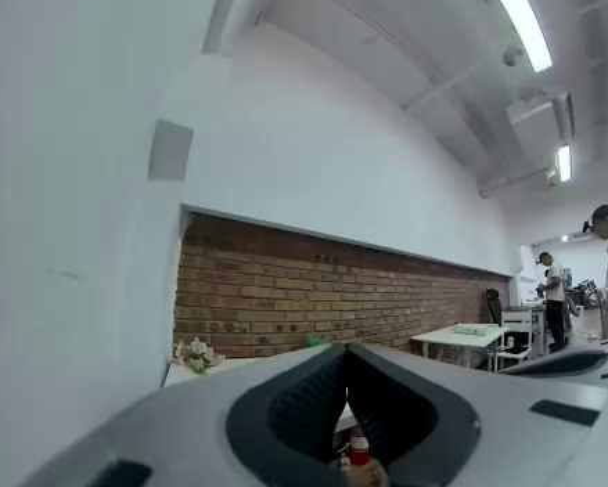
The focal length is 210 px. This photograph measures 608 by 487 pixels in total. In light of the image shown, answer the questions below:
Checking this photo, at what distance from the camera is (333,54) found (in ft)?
5.176

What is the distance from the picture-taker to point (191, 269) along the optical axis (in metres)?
0.945

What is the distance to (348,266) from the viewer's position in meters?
1.347

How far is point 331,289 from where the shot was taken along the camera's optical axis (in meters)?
1.251

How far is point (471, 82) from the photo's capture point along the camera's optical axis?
1513 millimetres

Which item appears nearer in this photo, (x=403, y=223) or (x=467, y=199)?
(x=403, y=223)

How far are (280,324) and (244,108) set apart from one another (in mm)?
1189

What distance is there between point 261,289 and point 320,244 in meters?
0.455

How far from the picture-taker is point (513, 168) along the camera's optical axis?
2.443 meters

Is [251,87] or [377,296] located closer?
[251,87]

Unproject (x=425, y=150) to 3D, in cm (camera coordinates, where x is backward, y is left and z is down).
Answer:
(-204.2, -138.8, -111.4)

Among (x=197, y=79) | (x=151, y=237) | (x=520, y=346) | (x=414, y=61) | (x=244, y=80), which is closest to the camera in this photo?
(x=151, y=237)

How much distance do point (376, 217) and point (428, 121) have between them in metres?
1.906

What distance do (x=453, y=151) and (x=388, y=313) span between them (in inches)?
108.63

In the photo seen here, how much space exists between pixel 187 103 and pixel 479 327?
2348mm

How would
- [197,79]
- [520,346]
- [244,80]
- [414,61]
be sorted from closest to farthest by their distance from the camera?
[197,79] → [244,80] → [414,61] → [520,346]

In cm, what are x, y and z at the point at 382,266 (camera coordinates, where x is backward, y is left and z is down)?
(-149.0, -59.2, 17.6)

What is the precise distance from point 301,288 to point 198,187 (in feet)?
2.381

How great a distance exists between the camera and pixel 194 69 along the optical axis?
30.27 inches

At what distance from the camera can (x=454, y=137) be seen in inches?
88.74

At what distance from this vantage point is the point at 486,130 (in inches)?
79.93

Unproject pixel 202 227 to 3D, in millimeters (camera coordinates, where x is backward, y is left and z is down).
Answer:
(-1008, 500, -77)

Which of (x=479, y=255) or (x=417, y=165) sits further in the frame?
(x=479, y=255)
